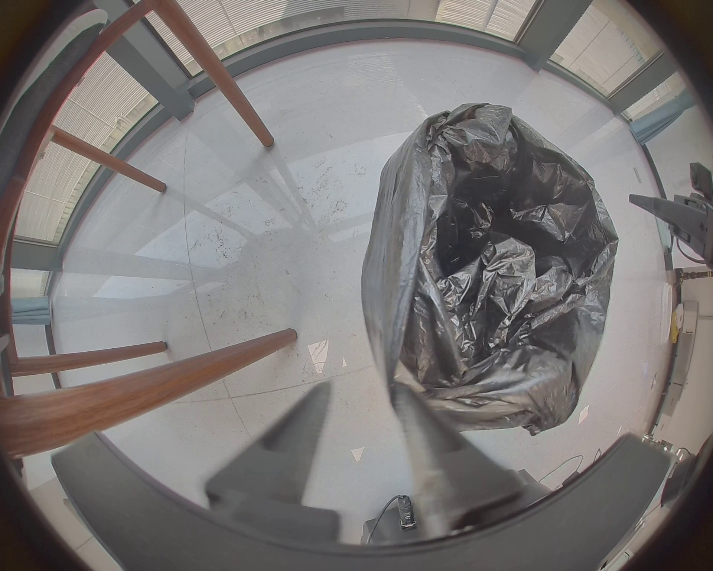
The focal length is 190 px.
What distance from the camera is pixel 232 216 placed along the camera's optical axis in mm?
354

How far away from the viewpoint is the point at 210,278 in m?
0.354

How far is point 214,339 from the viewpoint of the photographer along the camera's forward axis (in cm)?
35.4

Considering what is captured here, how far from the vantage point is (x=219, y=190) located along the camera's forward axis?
0.354m

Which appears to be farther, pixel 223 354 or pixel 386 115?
pixel 386 115

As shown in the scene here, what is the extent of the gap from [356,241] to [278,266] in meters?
0.156

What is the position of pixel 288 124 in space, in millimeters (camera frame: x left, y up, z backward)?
(160, 379, -355)

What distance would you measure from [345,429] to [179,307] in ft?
1.536

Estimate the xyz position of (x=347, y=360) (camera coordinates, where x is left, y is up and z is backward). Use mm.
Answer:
(17, -141, -354)

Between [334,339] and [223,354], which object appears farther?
[334,339]

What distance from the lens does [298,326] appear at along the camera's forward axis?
0.353 meters

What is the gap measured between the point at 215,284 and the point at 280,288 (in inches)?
6.03

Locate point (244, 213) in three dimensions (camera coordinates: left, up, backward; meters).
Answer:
(0.236, 0.152, -0.354)

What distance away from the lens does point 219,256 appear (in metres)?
0.354

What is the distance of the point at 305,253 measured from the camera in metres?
0.353

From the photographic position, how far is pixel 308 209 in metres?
0.354

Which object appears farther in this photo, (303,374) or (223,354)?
(303,374)

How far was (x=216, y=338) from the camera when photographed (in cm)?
35.4

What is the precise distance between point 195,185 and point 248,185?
0.166 m

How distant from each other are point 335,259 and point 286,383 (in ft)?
0.883

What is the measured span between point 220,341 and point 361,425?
1.154 feet
